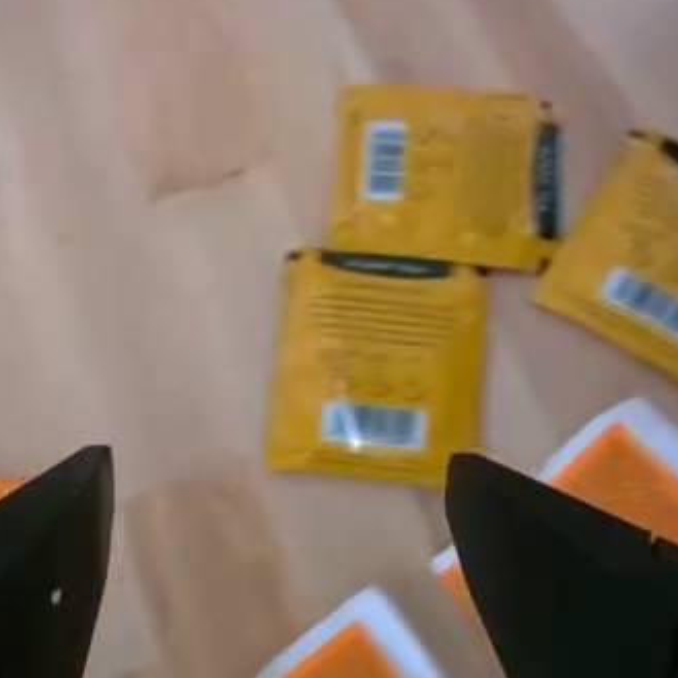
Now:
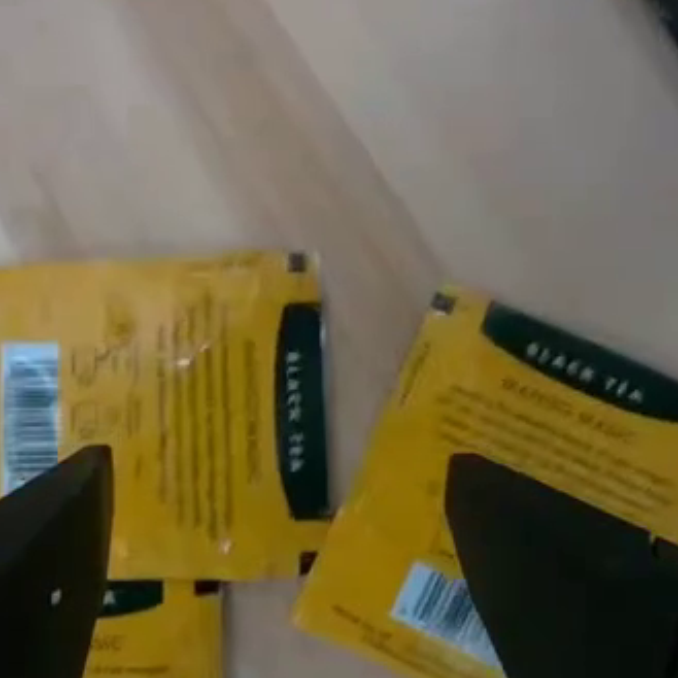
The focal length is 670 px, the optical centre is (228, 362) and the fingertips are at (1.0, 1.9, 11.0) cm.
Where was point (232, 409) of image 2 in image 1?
[507, 172]
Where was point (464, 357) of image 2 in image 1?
[649, 161]
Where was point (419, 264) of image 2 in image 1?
[623, 115]
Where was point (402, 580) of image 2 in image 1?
[606, 276]
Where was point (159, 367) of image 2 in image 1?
[465, 143]
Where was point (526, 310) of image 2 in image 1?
out of view
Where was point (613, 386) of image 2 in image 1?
out of view
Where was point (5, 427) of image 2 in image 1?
[367, 162]
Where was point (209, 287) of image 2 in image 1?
[495, 108]
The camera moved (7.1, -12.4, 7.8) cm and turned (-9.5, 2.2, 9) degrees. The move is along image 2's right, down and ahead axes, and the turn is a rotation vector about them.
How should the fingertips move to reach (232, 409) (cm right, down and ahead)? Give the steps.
Match in image 1: (507, 172)
Lens distortion: small
Without the rotation = (507, 172) rotated by (9.5, -2.2, -9) degrees = (452, 6)
Disparity in y = 6 - 409 = -403 px
Pixels from centre = 6 - 362 = -356 px
Depth = (focal length · move down - pixels from centre · move ahead) / disparity = (670 · (-12.4) - (-356) · 7.8) / (-403) = (-8308 - (-2776.8)) / (-403) = -5531.2 / (-403) = 13.7 cm
Right of the camera = (x - centre x) · depth / focal length = (232 - 228) · 13.7 / 670 = 0.1 cm
Down from the camera = (y - centre y) · depth / focal length = (409 - 362) · 13.7 / 670 = 1.0 cm
Offset = (right, down, depth) - fingertips = (0.1, 1.0, 13.7) - (1.0, 1.9, 11.0) = (-0.9, -0.9, 2.7) cm
Between the fingers? no
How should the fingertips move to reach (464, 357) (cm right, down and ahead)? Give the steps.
Match in image 1: (649, 161)
Lens distortion: small
Without the rotation = (649, 161) rotated by (9.5, -2.2, -9) degrees = (597, -28)
Disparity in y = -28 - 357 = -385 px
Pixels from centre = -28 - 362 = -390 px
Depth = (focal length · move down - pixels from centre · move ahead) / disparity = (670 · (-12.4) - (-390) · 7.8) / (-385) = (-8308 - (-3042)) / (-385) = -5266 / (-385) = 13.7 cm
Right of the camera = (x - centre x) · depth / focal length = (464 - 228) · 13.7 / 670 = 4.8 cm
Down from the camera = (y - centre y) · depth / focal length = (357 - 362) · 13.7 / 670 = -0.1 cm
Offset = (right, down, depth) - fingertips = (4.8, -0.1, 13.7) - (1.0, 1.9, 11.0) = (3.8, -2.0, 2.7) cm
Between the fingers? no
